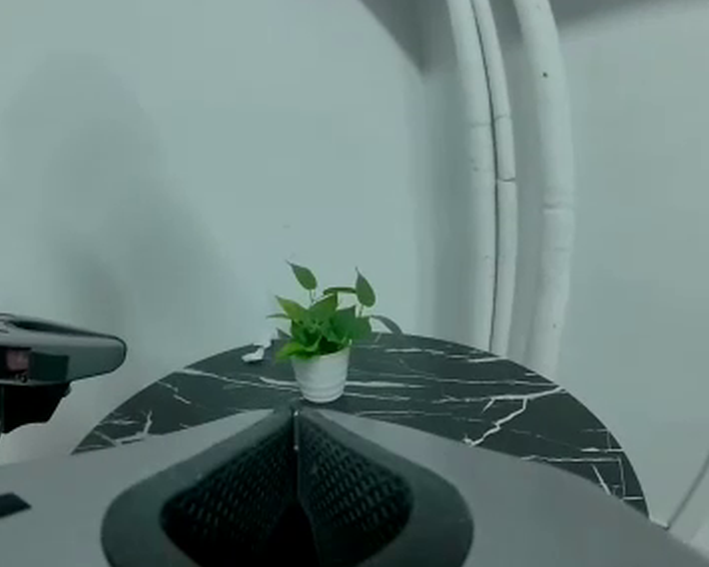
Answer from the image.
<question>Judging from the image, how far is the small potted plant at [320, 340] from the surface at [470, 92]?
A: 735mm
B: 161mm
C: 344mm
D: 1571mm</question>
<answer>A: 735mm</answer>
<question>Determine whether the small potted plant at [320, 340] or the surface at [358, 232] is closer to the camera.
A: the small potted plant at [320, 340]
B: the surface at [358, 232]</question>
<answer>A: the small potted plant at [320, 340]</answer>
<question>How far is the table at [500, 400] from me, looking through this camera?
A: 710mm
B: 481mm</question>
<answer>B: 481mm</answer>
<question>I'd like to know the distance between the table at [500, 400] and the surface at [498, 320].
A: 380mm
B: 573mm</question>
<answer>A: 380mm</answer>
